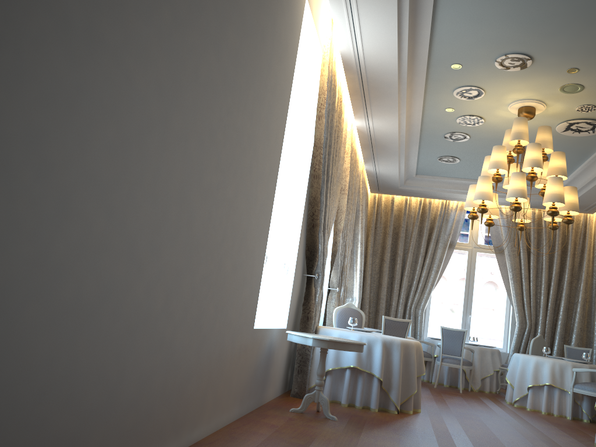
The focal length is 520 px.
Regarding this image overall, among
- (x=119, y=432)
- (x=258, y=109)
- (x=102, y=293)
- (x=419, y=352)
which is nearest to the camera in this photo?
(x=102, y=293)

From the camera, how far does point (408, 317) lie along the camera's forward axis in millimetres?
11749

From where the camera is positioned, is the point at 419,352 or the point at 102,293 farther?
the point at 419,352

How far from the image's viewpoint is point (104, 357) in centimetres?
230

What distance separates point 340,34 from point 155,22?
12.2 ft

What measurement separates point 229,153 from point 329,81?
3151 millimetres

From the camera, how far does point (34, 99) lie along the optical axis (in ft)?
5.62

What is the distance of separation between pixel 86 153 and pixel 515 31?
5.19 m

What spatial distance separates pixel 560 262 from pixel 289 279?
26.9ft

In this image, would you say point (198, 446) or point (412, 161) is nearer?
point (198, 446)

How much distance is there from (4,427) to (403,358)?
499 cm

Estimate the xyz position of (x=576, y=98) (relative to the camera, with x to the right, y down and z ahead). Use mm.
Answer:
(3752, -1682, 6953)

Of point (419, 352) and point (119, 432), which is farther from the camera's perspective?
point (419, 352)

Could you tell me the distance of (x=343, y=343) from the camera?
16.3 ft

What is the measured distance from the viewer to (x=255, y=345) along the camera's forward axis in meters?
4.70

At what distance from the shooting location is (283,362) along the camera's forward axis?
5.94m

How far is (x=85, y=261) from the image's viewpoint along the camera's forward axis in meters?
2.09

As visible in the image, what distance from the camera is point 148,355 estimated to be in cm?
270

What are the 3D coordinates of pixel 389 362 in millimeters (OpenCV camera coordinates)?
(1064, 1629, 6030)

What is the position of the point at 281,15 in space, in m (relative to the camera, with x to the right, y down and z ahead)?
(-0.14, -1.77, 4.40)

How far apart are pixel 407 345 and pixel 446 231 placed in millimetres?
6349

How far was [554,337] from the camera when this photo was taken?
11.3 m

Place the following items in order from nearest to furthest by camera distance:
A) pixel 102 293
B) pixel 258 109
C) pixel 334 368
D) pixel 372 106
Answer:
1. pixel 102 293
2. pixel 258 109
3. pixel 334 368
4. pixel 372 106
